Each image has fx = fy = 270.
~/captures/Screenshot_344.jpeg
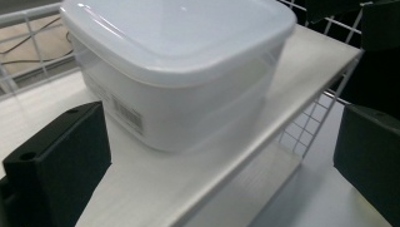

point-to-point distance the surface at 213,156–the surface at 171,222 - 5 cm
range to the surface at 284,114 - 20 cm
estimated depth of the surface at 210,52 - 14 cm
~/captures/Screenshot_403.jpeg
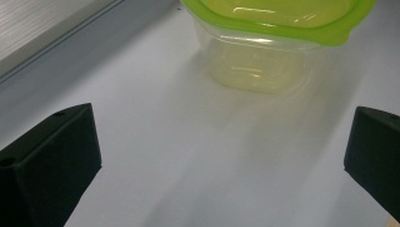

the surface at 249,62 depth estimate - 20 cm
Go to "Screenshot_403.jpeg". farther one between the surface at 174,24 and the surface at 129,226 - the surface at 174,24
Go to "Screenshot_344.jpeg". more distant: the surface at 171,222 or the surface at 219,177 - the surface at 219,177
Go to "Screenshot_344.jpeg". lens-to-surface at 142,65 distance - 13 cm
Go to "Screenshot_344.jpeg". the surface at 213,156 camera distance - 17 cm
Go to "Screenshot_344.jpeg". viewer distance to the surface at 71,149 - 7 cm
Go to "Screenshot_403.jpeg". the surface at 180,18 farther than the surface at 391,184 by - 15 cm
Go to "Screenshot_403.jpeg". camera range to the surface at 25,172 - 7 cm
